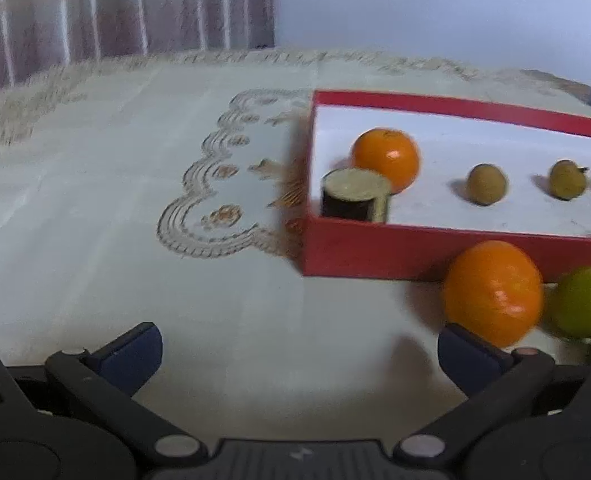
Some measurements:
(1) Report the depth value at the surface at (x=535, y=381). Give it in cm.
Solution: 7.6 cm
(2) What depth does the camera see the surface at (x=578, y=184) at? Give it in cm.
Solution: 24.4 cm
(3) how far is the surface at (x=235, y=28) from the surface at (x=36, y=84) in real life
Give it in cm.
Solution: 80.1 cm
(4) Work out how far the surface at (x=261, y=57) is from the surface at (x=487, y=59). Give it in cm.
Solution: 78.6 cm
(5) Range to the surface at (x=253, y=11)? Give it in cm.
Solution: 118.7 cm
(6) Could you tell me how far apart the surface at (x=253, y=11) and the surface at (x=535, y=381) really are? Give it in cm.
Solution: 135.6 cm
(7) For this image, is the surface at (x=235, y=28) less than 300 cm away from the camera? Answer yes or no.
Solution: yes
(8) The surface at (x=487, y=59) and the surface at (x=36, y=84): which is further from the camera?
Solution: the surface at (x=487, y=59)
